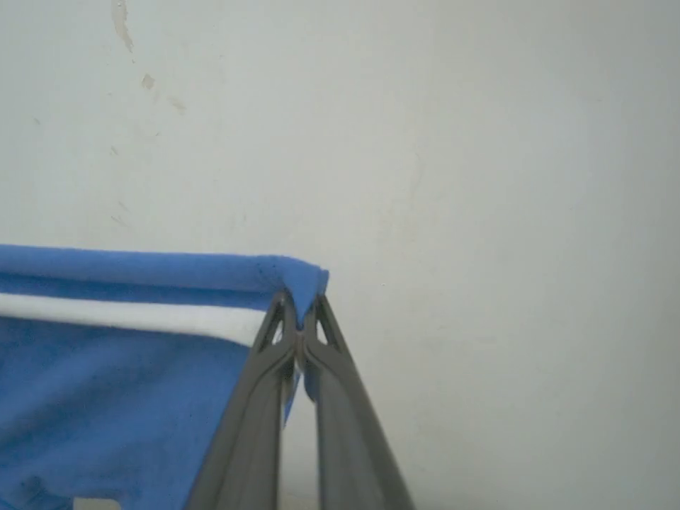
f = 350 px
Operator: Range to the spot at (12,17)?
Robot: 42.5 centimetres.
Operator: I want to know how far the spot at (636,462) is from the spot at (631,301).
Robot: 22.1 centimetres.
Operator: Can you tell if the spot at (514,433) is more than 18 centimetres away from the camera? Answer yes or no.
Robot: Yes.
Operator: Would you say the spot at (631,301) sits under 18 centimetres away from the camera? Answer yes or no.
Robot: No.
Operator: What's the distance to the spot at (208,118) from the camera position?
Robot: 41.9 centimetres.
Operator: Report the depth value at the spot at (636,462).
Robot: 44.3 centimetres.
